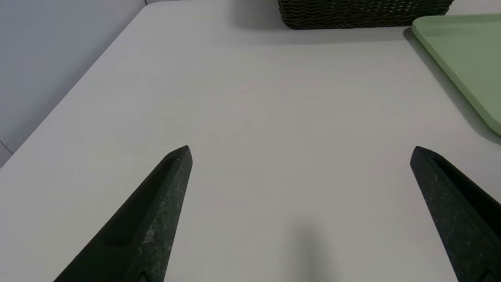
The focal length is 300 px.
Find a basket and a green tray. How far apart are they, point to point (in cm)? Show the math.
Basket: at (307, 14), depth: about 40.5 cm
Green tray: at (499, 53), depth: about 34.8 cm
Offset in the image plane: about 23.6 cm
Depth offset = 40.5 - 34.8 = 5.7 cm
Straight-line distance = sqrt(offset in the image plane^2 + depth offset^2) = sqrt(23.6^2 + 5.7^2) = 24.3 cm
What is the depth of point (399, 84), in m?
0.317
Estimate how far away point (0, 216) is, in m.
0.221
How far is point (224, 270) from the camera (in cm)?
18.3
